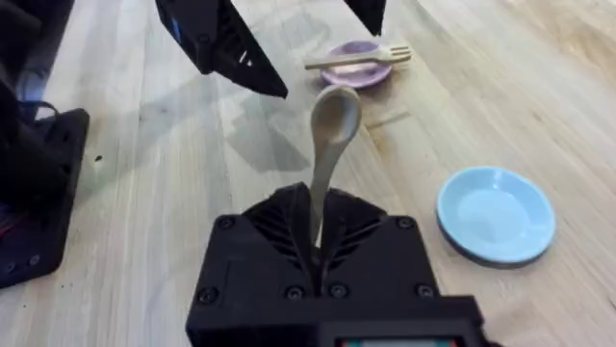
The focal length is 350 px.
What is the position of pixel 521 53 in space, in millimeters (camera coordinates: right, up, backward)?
(221, 121, -371)

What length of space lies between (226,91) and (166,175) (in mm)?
123

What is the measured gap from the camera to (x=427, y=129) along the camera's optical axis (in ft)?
1.072

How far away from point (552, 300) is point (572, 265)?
30 millimetres

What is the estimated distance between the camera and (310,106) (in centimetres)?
36.7

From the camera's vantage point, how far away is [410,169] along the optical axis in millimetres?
303

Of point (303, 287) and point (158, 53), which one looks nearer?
point (303, 287)

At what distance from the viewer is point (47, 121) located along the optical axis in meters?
0.395

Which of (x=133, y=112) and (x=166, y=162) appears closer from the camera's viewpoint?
(x=166, y=162)

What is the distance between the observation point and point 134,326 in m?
0.256

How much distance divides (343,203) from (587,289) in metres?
0.187

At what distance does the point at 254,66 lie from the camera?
0.794ft

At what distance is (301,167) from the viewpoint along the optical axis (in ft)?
1.057

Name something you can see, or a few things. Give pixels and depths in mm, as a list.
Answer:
- wooden spoon (327,135): 178 mm
- small wooden fork (358,59): 376 mm

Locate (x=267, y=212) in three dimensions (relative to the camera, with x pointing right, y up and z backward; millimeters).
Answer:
(-20, -19, -155)

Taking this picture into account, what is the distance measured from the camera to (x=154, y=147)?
0.363 metres

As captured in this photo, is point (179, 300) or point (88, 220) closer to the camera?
point (179, 300)

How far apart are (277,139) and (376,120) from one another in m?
0.099
